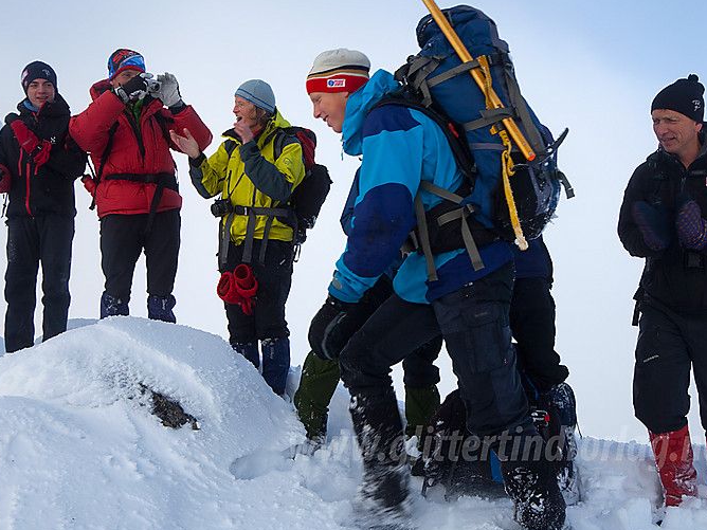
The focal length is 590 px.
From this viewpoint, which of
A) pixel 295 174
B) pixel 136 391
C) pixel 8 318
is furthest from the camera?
pixel 8 318

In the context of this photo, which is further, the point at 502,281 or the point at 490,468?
the point at 490,468

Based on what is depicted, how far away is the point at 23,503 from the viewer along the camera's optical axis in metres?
2.45

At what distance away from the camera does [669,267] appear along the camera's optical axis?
3812 mm

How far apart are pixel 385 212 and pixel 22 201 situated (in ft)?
14.4

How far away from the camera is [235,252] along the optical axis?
16.0ft

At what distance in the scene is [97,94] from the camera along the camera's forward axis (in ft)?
18.2

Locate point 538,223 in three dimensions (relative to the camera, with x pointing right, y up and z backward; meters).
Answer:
(0.89, 0.20, -2.82)

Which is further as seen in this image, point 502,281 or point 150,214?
point 150,214

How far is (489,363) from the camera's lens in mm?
2759

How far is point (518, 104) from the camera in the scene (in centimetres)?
280

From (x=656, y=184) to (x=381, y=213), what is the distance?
230cm

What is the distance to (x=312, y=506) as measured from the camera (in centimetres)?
305

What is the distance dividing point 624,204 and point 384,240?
7.15ft

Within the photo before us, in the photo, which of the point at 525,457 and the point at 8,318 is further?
the point at 8,318

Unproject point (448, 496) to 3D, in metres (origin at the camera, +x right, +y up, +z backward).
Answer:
(0.56, -1.36, -3.46)

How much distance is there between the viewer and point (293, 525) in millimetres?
2865

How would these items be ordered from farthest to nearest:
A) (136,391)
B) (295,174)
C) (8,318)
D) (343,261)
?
(8,318) → (295,174) → (136,391) → (343,261)

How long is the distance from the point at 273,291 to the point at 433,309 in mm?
2111

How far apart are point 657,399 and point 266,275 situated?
9.69ft

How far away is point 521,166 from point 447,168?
347mm

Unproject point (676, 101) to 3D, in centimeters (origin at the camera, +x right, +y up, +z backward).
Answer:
(214, 109, -382)

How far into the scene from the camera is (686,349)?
3755 mm
